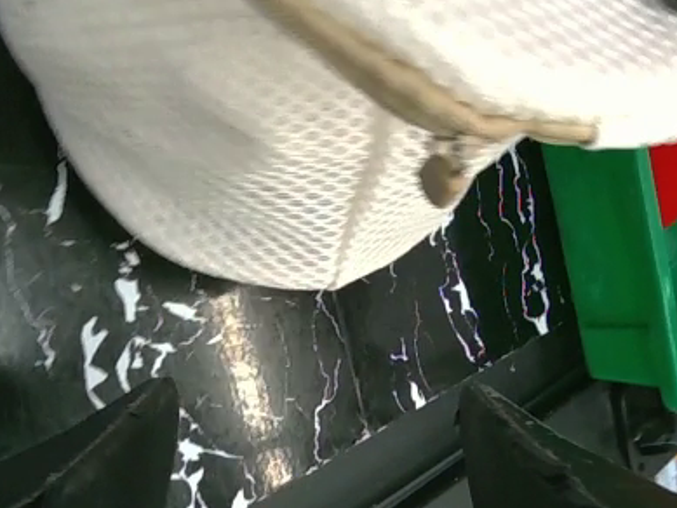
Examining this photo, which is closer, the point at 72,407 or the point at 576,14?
the point at 576,14

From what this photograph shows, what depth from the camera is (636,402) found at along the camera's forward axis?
0.412 m

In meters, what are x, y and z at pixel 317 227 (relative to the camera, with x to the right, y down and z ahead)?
(-0.006, -0.007, 0.186)

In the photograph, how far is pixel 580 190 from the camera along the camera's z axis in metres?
0.366

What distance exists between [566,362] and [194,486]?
24.3cm

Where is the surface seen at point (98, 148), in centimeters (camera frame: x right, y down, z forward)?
(-6.6, -2.9, 18.9)

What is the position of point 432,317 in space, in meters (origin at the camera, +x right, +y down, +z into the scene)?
(0.044, 0.030, 0.317)

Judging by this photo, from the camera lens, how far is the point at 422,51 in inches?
4.47

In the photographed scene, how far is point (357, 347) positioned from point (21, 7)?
0.178 meters

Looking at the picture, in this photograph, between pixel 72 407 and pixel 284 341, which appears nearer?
pixel 72 407

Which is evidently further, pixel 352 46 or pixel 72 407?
pixel 72 407

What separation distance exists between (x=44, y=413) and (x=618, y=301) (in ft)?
0.953

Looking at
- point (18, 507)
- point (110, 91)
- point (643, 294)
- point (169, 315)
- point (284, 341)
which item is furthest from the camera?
point (643, 294)

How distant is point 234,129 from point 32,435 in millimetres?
115

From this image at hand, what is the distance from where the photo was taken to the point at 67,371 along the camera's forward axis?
8.18 inches

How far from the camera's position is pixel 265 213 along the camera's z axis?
18.3cm

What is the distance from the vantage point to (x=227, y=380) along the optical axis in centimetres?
24.4

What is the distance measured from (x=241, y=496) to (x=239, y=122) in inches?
5.80

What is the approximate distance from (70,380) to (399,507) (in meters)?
0.159

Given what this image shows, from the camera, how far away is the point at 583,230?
37.1 cm

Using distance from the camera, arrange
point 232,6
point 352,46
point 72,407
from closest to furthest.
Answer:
point 352,46, point 232,6, point 72,407

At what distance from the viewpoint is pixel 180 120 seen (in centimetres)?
16.4

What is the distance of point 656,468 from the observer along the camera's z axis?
0.430 m
